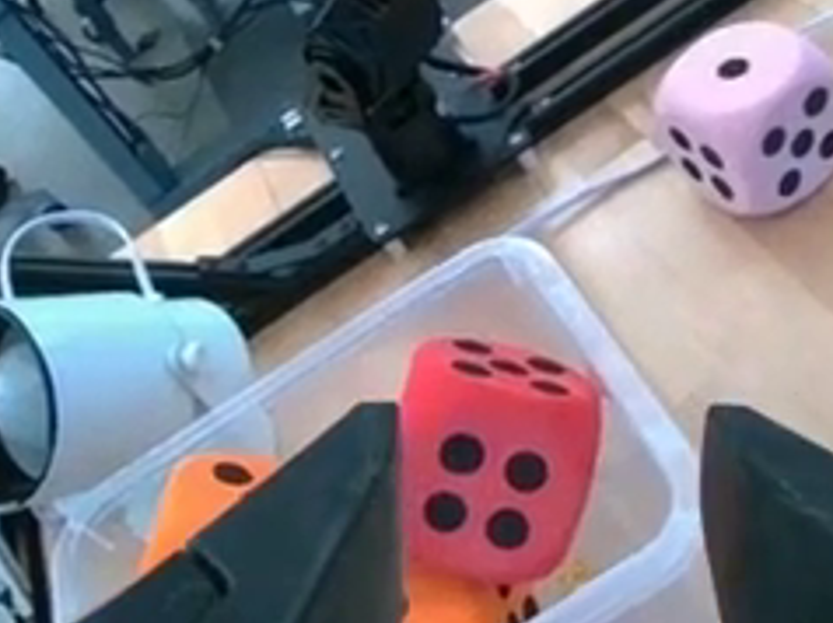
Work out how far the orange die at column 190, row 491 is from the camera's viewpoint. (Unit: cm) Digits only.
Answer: 46.6
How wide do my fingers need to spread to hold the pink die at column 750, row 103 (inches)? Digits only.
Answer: 3.8
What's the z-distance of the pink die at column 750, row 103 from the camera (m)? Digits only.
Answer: 0.598
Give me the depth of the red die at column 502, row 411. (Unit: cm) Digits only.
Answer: 44.3
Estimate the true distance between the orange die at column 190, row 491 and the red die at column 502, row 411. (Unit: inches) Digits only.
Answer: 5.3
